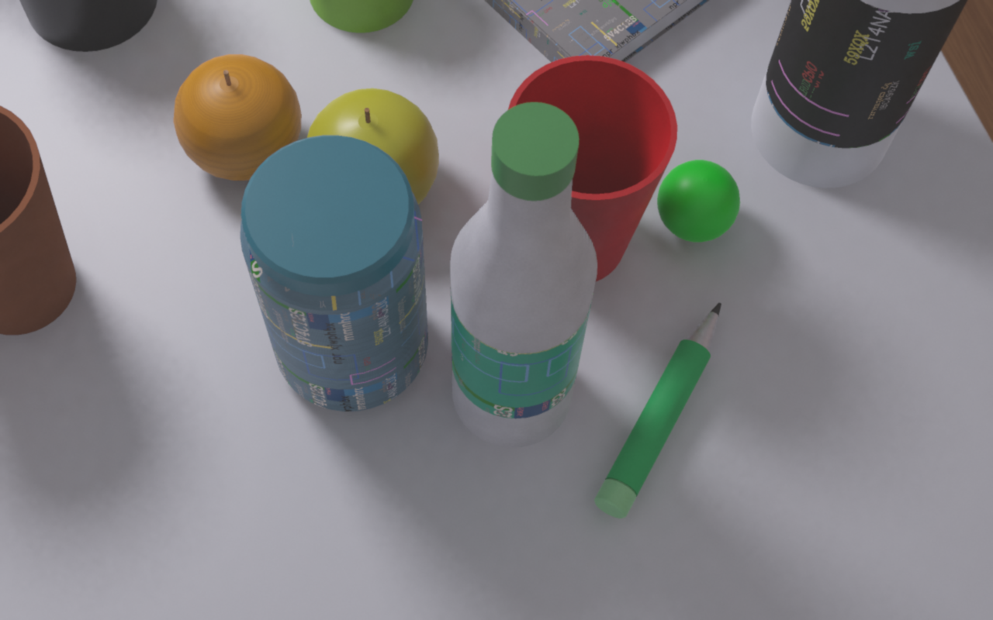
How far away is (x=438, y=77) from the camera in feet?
2.454

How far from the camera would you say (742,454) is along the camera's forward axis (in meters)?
0.656

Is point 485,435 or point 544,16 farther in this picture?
point 544,16

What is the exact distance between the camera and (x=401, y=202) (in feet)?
1.805

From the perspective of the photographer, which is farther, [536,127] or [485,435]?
[485,435]

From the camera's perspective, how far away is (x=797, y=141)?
695mm

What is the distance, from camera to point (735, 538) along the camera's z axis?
0.637 metres

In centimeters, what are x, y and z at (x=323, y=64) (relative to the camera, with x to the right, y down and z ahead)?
(-9.8, -13.8, 75.0)

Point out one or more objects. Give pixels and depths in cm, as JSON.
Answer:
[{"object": "jar", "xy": [338, 270], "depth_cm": 53.6}, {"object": "bottle", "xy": [521, 284], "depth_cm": 51.2}]

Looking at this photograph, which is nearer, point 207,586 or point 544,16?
point 207,586

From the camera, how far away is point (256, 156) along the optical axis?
0.678 metres

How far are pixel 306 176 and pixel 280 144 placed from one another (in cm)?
13.5

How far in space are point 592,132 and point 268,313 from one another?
0.193 metres

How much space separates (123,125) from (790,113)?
1.174ft

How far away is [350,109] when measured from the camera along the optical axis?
66.3cm

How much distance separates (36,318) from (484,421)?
231 mm

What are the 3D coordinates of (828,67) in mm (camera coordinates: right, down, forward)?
(159, -116, 637)

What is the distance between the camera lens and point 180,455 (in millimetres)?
648
